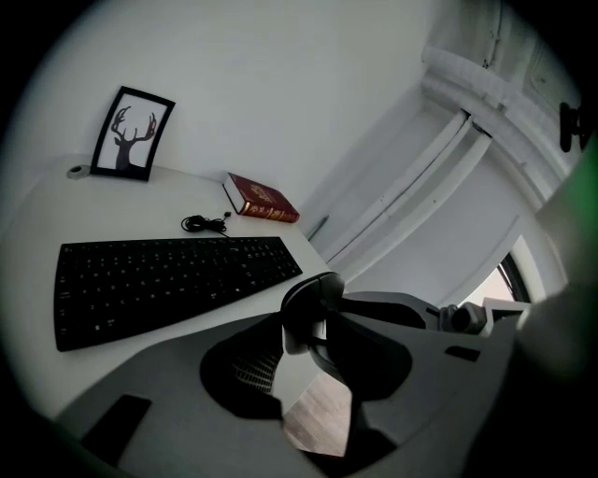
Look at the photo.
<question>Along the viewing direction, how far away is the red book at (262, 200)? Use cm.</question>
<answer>43.8</answer>
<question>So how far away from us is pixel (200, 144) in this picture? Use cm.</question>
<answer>31.1</answer>
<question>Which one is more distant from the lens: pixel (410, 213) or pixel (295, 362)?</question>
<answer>pixel (410, 213)</answer>
